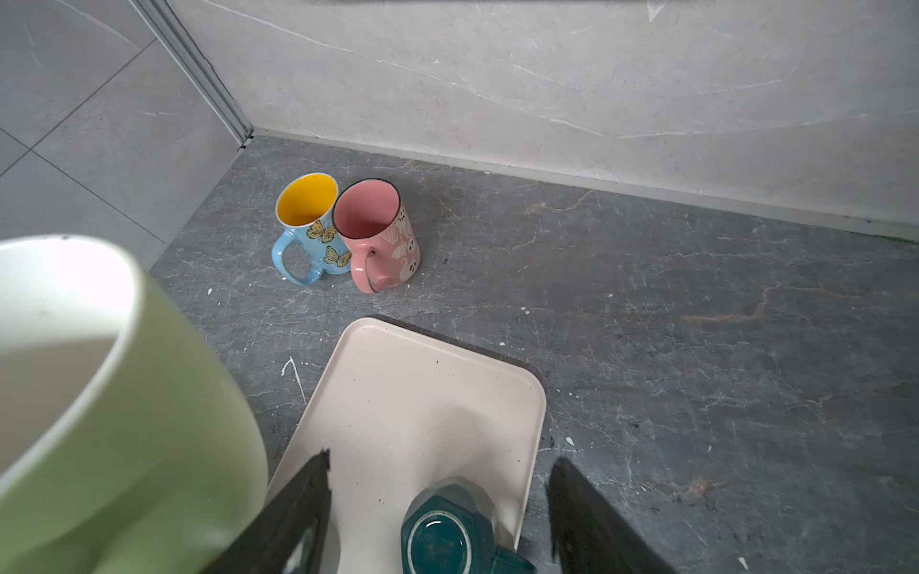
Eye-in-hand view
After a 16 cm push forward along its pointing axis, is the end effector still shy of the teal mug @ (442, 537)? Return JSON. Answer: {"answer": false}
